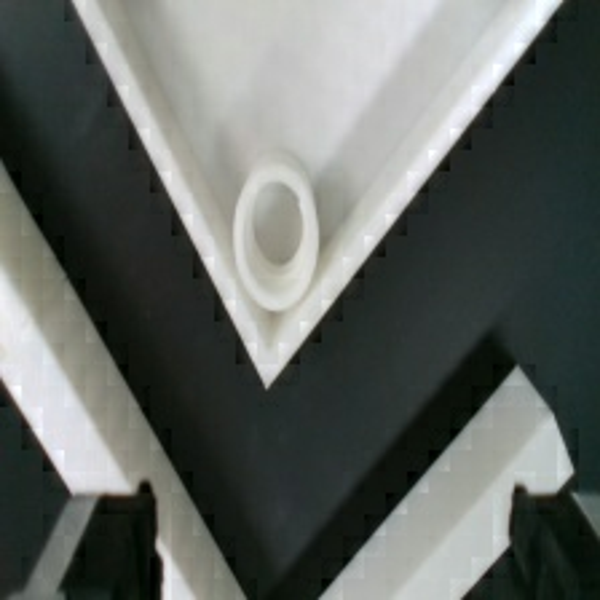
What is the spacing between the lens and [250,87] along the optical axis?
6.83 inches

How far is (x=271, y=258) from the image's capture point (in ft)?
0.619

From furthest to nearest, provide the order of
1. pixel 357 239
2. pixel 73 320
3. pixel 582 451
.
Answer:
1. pixel 582 451
2. pixel 73 320
3. pixel 357 239

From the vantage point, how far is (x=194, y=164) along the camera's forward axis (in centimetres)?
17.1

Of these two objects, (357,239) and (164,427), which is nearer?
(357,239)

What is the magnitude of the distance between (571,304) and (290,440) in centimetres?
13.8

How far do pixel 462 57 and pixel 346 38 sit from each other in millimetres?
47

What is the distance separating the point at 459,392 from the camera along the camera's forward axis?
204 millimetres

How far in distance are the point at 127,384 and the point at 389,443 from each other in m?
0.125

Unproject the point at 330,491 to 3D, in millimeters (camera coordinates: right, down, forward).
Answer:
(13, 55, 211)

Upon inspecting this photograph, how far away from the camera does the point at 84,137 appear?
17.7 cm

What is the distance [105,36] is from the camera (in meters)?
0.144

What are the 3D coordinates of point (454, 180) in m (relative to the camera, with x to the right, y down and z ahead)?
(0.066, -0.028, 0.187)

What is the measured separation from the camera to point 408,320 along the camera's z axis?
0.645 feet

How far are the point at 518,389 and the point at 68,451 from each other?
0.643 ft

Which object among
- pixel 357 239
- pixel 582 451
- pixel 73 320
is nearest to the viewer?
pixel 357 239

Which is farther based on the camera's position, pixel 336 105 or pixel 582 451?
pixel 582 451

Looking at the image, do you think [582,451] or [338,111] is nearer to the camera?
[338,111]

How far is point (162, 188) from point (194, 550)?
0.092m

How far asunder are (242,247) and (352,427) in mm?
81

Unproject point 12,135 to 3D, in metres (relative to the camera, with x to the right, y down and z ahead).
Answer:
(-0.121, -0.037, 0.176)

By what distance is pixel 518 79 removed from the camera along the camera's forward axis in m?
0.181

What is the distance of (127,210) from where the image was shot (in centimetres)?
18.3
